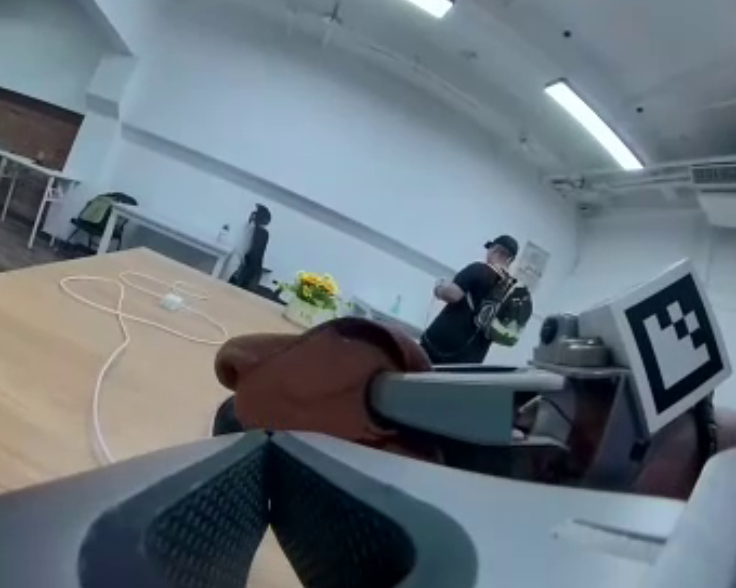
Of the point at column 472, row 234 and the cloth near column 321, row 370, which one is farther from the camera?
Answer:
That would be the point at column 472, row 234.
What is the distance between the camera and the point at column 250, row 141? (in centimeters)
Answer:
Around 281.2 cm.
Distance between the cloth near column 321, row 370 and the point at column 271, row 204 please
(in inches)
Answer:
About 124.1 in apart.
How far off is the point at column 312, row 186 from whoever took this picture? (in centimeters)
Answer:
I'd estimate 309.6 cm.
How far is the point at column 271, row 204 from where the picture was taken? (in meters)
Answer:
Looks like 3.052 m.
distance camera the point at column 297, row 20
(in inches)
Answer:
101.0 in from the camera.
